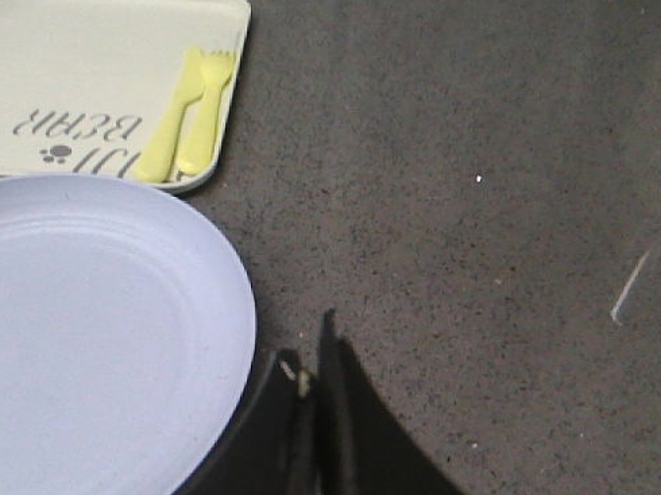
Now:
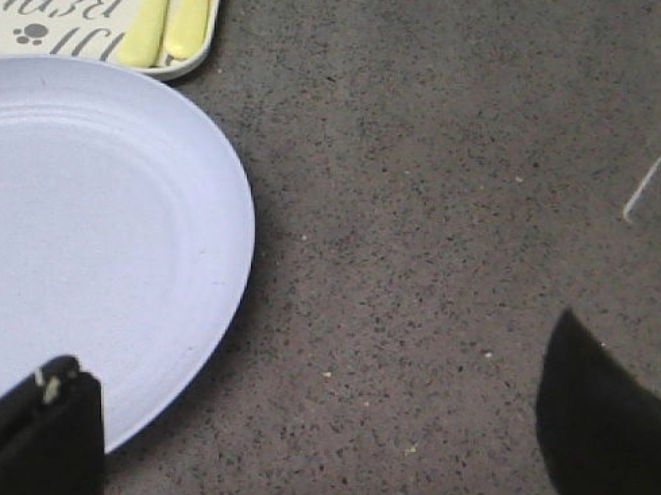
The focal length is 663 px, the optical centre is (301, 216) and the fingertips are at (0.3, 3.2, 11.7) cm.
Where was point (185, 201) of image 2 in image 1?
[192, 302]
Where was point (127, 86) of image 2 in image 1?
[141, 200]
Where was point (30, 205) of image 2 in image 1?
[49, 307]
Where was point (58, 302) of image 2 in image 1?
[74, 397]
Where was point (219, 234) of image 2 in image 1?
[223, 331]
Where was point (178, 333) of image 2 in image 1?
[184, 425]
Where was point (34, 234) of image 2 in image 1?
[53, 333]
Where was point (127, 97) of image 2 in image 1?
[141, 209]
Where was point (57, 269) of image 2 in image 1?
[73, 366]
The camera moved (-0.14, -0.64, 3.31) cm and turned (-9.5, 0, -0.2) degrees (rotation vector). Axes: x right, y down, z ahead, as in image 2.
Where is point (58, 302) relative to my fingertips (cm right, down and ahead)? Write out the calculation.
In image 1: (74, 397)
Lens distortion: small
Corrected for the turn = (74, 397) rotated by (9.5, 0, 0.2) degrees = (80, 282)
Parallax in x = 80 - 58 = 22 px
Pixels from centre = 80 - 301 = -221 px
Depth = (focal length * move right - pixels from centre * move ahead) / parallax = (663 * (-0.14) - (-221) * 3.31) / 22 = (-92.82 - (-731.51)) / 22 = 638.69 / 22 = 29.0 cm
Right of the camera = (x - centre x) * depth / focal length = (58 - 301) * 29.0 / 663 = -10.6 cm
Down from the camera = (y - centre y) * depth / focal length = (302 - 216) * 29.0 / 663 = 3.8 cm
From the fingertips = (right, down, depth) - fingertips = (-10.6, 3.8, 29.0) - (0.3, 3.2, 11.7) = (-10.9, 0.6, 17.3) cm
Between the fingers? no
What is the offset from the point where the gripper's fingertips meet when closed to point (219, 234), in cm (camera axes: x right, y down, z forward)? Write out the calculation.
In image 1: (223, 331)
Lens distortion: small
Corrected for the turn = (223, 331) rotated by (9.5, 0, 0.2) degrees = (224, 220)
Parallax in y = 220 - 234 = -14 px
Pixels from centre = 220 - 216 = 4 px
Depth = (focal length * move down - pixels from centre * move ahead) / parallax = (663 * (-0.64) - 4 * 3.31) / (-14) = (-424.32 - 13.24) / (-14) = -437.56 / (-14) = 31.3 cm
Right of the camera = (x - centre x) * depth / focal length = (219 - 301) * 31.3 / 663 = -3.9 cm
Down from the camera = (y - centre y) * depth / focal length = (234 - 216) * 31.3 / 663 = 0.8 cm
From the fingertips = (right, down, depth) - fingertips = (-3.9, 0.8, 31.3) - (0.3, 3.2, 11.7) = (-4.2, -2.4, 19.6) cm
Between the fingers? no
